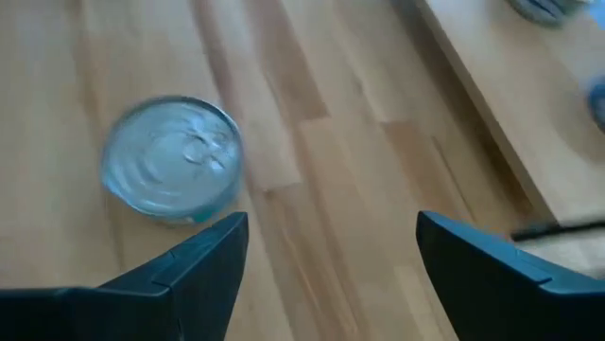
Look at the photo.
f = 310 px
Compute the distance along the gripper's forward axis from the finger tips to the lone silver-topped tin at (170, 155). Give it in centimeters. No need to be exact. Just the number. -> 10
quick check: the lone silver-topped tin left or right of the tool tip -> left
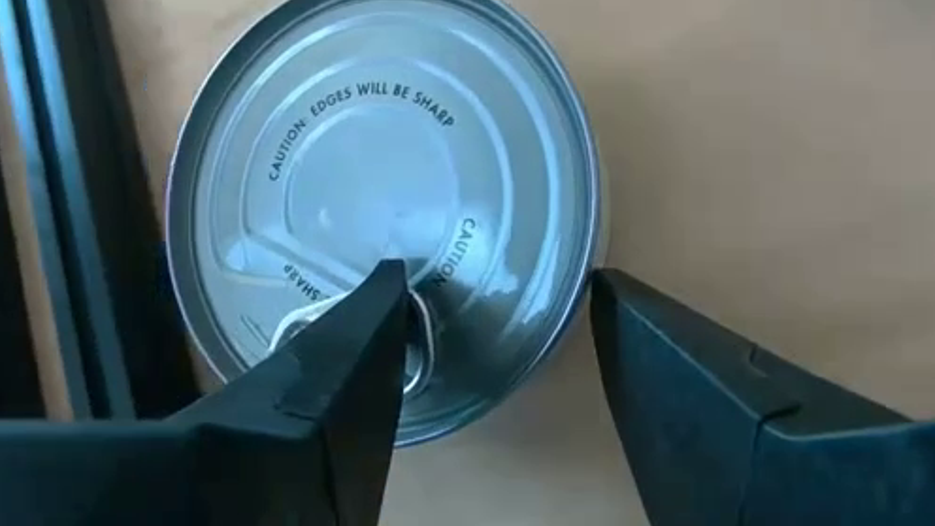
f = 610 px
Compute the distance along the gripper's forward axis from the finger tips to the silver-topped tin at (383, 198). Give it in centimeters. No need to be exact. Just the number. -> 1
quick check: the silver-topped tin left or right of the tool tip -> left
